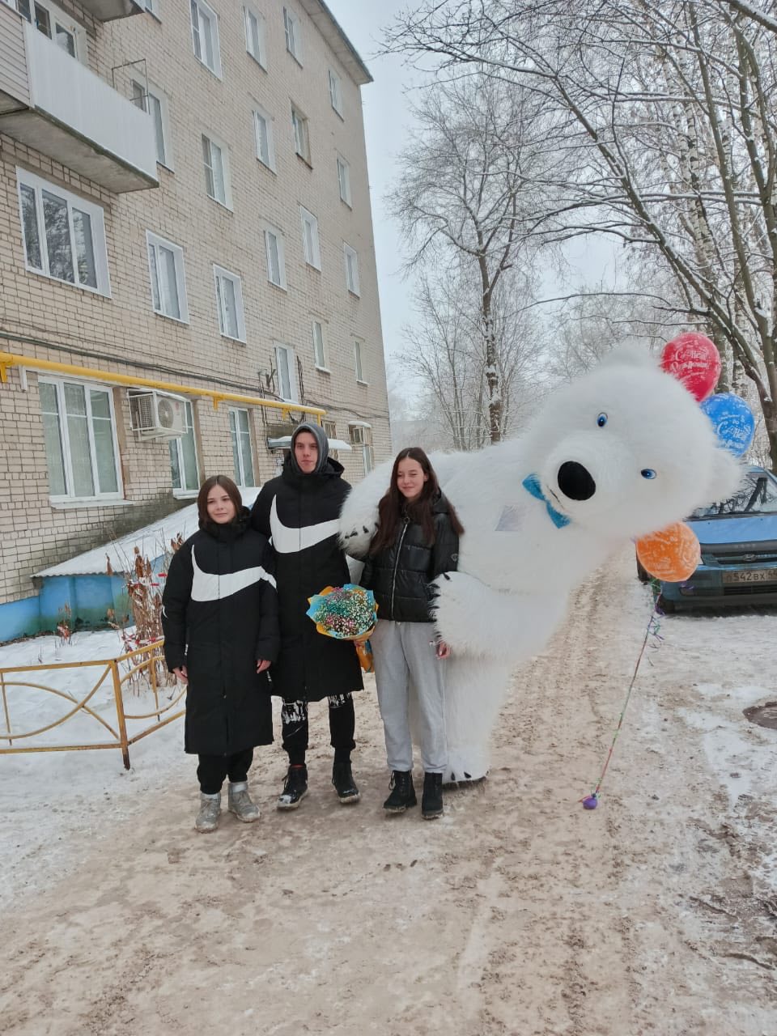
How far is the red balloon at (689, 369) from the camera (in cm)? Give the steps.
Edge pixels: (667, 342), (716, 386)
True size ~ 28.7 cm
Size in the image = sqrt((716 - 667)**2 + (386 - 342)**2) = 66 px
Focal length ~ 690 px
Depth = focal length * true size / size in the image = 690 * 28.7 / 66 = 300.0 cm
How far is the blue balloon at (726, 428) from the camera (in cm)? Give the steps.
Edge pixels: (711, 395), (743, 456)
True size ~ 29.9 cm
Size in the image = sqrt((743 - 711)**2 + (456 - 395)**2) = 69 px
Depth = focal length * true size / size in the image = 690 * 29.9 / 69 = 299.0 cm
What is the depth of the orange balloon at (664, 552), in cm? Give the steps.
Edge pixels: (635, 552), (700, 552)
True size ~ 29.8 cm
Size in the image = 700 - 635 = 65 px
Depth = focal length * true size / size in the image = 690 * 29.8 / 65 = 316.3 cm
